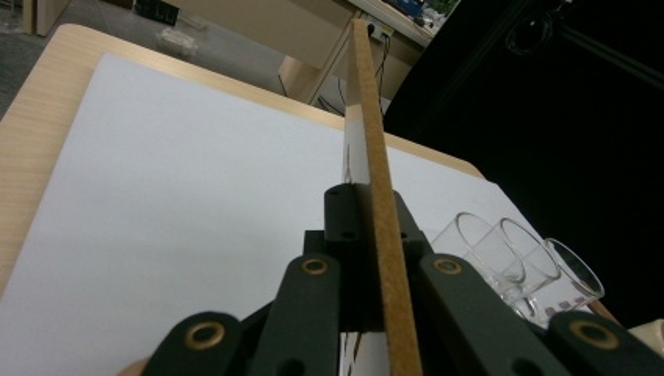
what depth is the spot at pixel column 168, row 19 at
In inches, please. 78.9
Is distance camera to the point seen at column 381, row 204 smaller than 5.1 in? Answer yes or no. Yes
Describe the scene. A black gripper holds a thin brown-edged board upright over a light wooden table covered with a white sheet. Clear glasses stand on the right side of the table. Behind it are furniture, some cables and a dark area.
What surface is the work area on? It is a light wooden table with a white sheet over most of it.
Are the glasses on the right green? No, the glasses on the right are clear and colourless.
